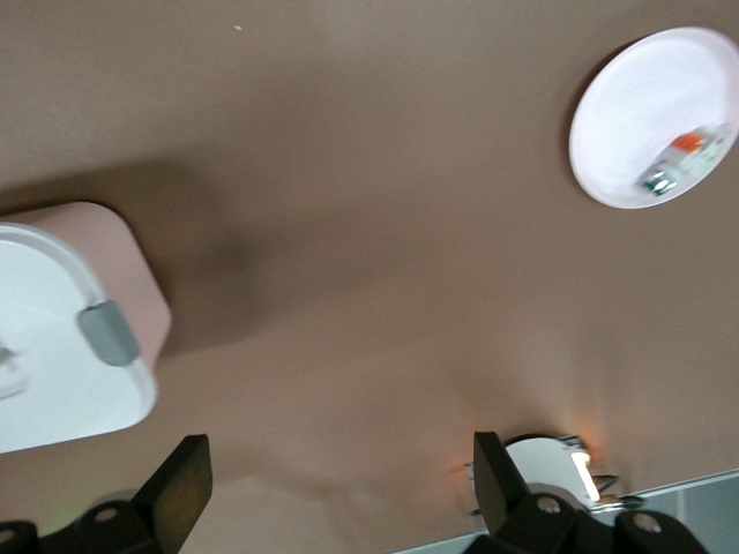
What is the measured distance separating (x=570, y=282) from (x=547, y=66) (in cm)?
27.1

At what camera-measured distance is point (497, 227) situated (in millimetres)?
545

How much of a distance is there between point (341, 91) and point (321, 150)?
0.212 feet

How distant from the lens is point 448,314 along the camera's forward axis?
0.602 m

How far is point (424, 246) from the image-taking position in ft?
1.808

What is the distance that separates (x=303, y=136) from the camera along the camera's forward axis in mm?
481

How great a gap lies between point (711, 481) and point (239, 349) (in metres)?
0.872

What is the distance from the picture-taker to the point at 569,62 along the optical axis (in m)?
0.458

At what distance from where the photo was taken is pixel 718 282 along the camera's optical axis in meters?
0.599

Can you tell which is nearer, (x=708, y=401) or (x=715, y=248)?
(x=715, y=248)

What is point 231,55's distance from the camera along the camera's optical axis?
44.0 cm

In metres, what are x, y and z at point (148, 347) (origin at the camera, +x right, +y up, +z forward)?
(-0.243, -0.075, 0.482)

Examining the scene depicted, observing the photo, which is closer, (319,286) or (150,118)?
(150,118)

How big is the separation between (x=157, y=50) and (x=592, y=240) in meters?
0.534

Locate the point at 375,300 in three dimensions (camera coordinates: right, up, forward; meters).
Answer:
(0.005, -0.029, 0.586)

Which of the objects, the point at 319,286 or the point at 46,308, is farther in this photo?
the point at 319,286

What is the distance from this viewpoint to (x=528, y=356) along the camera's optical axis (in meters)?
0.645
